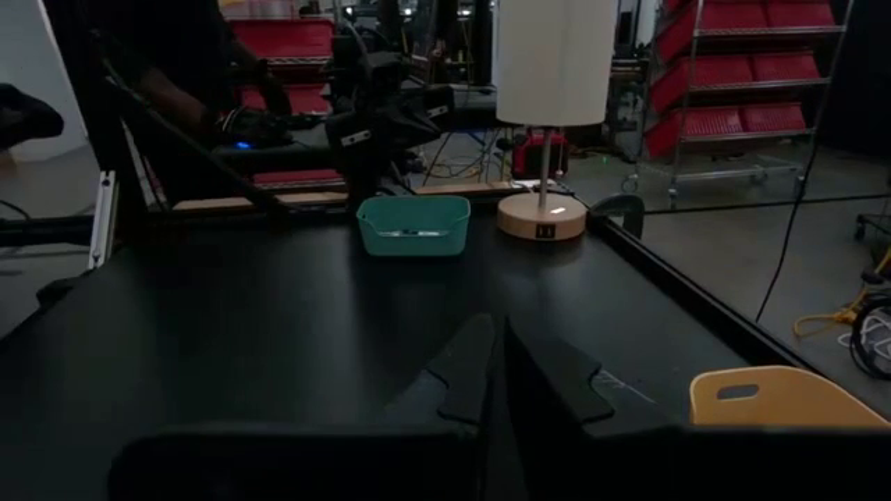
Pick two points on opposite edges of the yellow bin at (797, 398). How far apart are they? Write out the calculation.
Real size ≈ 10.1 cm
Edge pixels: (691, 396), (851, 396)
Apparent size = 851 - 691 = 160 px
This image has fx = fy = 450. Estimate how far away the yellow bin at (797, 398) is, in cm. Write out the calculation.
Distance from the camera = focal length × real size / apparent size = 450 × 10.1 / 160 = 28.4 cm
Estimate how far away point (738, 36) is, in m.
3.043
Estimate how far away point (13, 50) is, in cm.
346.9
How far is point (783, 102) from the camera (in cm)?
339.0
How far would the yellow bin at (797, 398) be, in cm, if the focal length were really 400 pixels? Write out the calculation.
Distance from the camera = focal length × real size / apparent size = 400 × 10.1 / 160 = 25.2 cm
